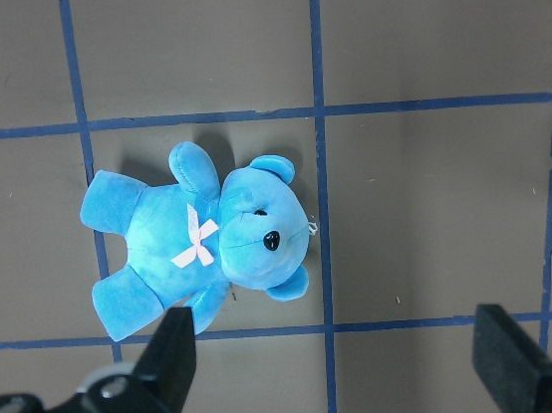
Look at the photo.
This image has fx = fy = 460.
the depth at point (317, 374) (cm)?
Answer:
50.1
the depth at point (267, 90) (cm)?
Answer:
46.0
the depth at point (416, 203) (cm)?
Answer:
47.1
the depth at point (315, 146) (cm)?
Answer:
46.6
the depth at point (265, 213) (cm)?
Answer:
41.1
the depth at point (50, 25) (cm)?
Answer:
46.1
